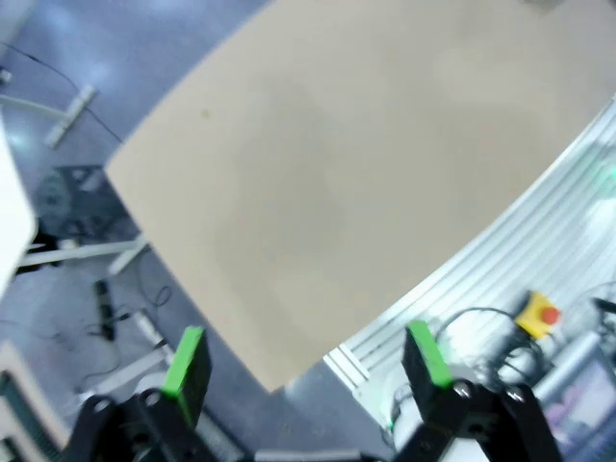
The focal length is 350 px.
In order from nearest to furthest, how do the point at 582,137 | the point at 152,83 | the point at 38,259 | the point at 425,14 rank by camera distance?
the point at 425,14 → the point at 582,137 → the point at 38,259 → the point at 152,83

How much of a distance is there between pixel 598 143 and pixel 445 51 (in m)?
0.468

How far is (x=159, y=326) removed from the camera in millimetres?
1690

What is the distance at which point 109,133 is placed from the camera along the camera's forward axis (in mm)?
1687

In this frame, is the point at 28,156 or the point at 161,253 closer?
the point at 161,253

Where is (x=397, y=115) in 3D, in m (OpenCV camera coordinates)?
(0.155, -0.212, 0.567)

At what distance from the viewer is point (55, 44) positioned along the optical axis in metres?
1.772

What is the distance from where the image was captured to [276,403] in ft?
5.292

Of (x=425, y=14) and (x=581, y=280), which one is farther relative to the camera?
(x=581, y=280)

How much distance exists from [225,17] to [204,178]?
1380 mm

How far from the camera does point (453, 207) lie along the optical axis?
1.833 feet

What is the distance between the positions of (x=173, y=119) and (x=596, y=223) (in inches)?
38.30

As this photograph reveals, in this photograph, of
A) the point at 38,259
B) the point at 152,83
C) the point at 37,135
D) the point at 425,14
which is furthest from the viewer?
the point at 37,135

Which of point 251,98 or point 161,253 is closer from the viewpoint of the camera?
point 251,98

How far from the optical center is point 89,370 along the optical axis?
5.977 ft

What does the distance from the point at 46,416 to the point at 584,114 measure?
1.638 m

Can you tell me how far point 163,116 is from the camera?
0.649 meters

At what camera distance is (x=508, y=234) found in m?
0.670

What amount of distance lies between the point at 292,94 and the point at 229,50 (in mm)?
171

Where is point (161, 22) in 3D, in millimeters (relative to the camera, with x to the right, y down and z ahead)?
(-829, -1221, 1600)

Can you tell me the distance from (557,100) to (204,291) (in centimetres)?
77.9

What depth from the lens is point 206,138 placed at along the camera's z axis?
0.632m

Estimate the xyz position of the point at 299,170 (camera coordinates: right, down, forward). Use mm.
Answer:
(-13, -117, 603)
